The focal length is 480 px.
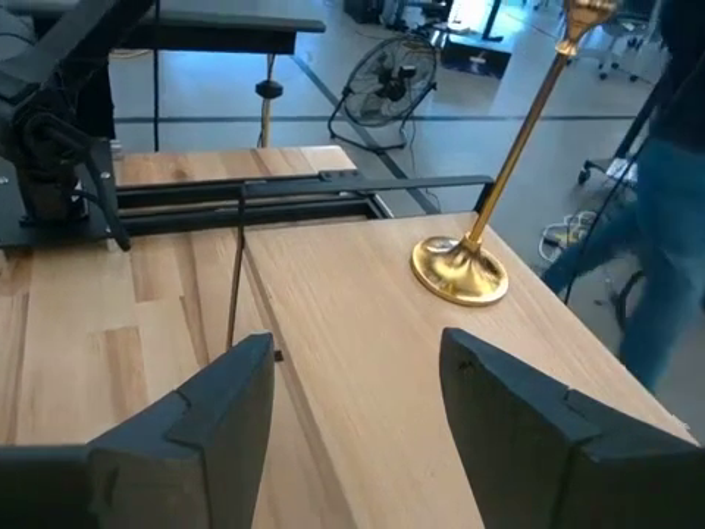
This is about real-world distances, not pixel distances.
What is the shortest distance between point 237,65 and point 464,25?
7.559 ft

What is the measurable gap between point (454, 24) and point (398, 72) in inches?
91.79

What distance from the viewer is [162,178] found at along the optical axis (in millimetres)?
606

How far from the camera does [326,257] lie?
31.9 centimetres

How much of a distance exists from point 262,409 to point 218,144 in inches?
102.14

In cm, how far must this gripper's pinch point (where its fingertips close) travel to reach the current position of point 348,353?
15.4

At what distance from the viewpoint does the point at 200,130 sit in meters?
2.584

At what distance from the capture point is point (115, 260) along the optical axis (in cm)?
47.8

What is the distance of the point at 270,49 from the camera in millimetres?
793

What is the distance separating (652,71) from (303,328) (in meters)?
5.771

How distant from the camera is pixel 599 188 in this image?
9.255 feet

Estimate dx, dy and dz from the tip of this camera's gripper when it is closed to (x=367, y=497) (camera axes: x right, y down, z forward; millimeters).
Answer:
(4, 79, 92)

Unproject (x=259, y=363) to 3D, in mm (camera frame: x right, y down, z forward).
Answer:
(-17, 17, 83)

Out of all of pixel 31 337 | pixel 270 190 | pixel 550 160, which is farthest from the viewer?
pixel 550 160

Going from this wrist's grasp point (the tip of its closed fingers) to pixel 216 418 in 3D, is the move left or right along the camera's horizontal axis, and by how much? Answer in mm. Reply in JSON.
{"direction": "left", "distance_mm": 20}

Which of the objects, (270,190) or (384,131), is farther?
(384,131)

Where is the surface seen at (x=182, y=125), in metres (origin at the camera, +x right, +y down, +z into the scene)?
(-0.940, -0.767, 2.578)

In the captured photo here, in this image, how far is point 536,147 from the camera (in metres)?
3.143

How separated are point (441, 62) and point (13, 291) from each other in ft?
13.859

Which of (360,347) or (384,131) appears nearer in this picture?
(360,347)

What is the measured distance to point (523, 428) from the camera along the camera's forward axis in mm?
74

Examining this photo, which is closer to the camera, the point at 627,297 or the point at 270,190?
the point at 270,190

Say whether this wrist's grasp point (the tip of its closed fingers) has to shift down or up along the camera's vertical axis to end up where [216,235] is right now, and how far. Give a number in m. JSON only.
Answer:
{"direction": "up", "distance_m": 0.052}

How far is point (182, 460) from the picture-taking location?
0.049 metres

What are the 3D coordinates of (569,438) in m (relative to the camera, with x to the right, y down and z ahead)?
(0.028, 0.023, 0.064)

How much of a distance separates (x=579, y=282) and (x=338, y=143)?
142.3 centimetres

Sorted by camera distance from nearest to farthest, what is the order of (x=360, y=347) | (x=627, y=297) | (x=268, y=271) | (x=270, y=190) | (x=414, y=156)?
(x=360, y=347)
(x=268, y=271)
(x=270, y=190)
(x=627, y=297)
(x=414, y=156)
